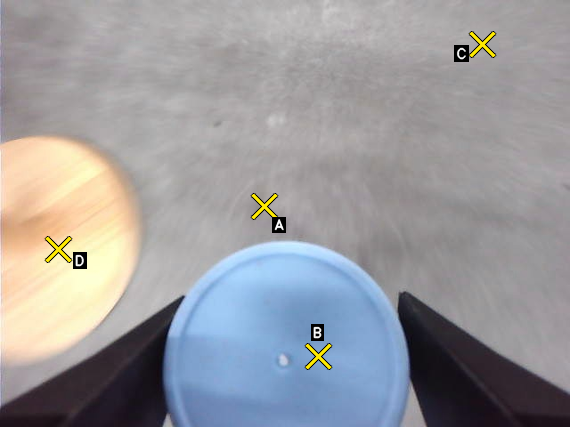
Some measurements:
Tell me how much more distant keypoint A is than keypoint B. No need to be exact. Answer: Close to 7 inches.
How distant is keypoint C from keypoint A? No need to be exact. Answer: Close to 7 inches.
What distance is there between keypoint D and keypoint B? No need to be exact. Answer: Just about 9 inches.
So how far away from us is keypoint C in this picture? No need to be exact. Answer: It's roughly 11 inches from the lens.
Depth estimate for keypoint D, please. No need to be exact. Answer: 10 inches.
